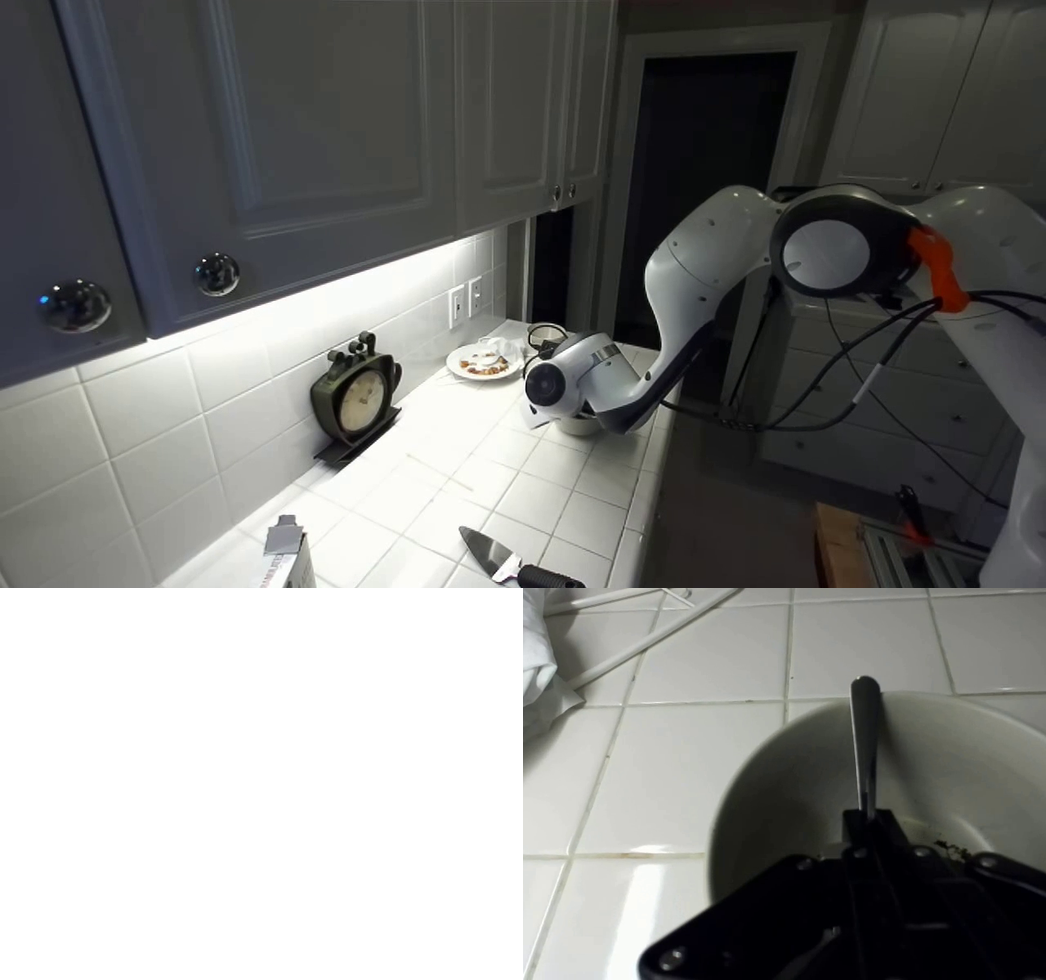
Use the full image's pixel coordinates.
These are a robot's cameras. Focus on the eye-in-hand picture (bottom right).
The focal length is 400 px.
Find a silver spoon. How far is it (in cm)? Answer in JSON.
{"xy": [864, 741], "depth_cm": 16.9}
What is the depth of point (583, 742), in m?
0.26
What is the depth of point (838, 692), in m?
0.27
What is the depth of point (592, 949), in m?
0.19
